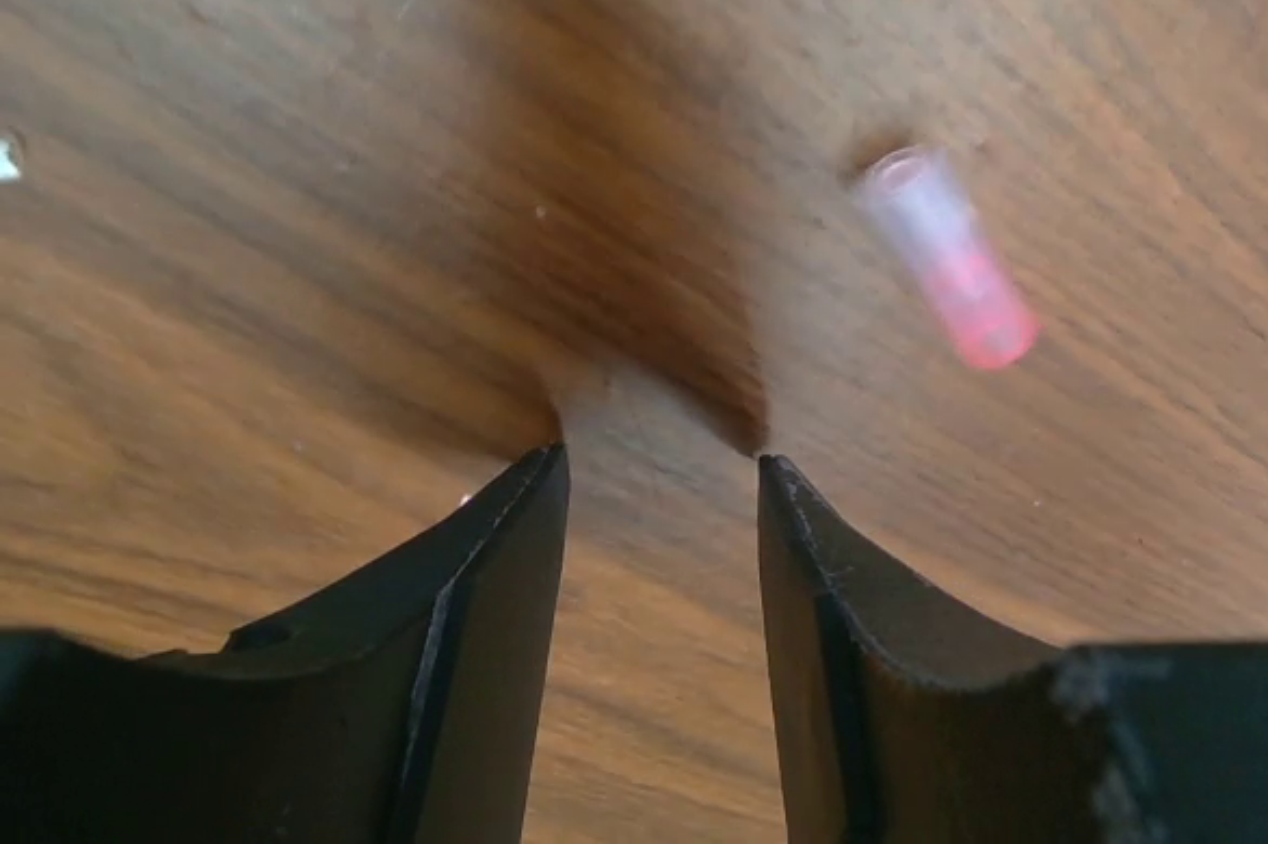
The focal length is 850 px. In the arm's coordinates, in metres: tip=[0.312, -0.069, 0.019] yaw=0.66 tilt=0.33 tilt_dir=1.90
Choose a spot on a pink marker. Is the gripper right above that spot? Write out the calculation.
Pink marker: at (916, 200)
Going straight down, the gripper lands at: (657, 446)
Error right in the picture ~ 0.043 m
Error up in the picture ~ 0.047 m
Picture right, in the arm's axes = (cos(yaw), sin(yaw)) = (cos(0.66), sin(0.66)) = (0.790, 0.613)
Picture up, in the arm's axes = (-sin(yaw), cos(yaw)) = (-0.613, 0.790)
Move = error right * picture right + error up * picture up = 0.043 * (0.790, 0.613) + 0.047 * (-0.613, 0.790) = (0.005, 0.063) m
New position = tip + move = (0.312, -0.069) + (0.005, 0.063) = (0.317, -0.006) m
Distance to move = sqrt(0.005**2 + 0.063**2) = 0.063 m
Lined up (within 0.02 m)? 0.063 >= 0.02, so no
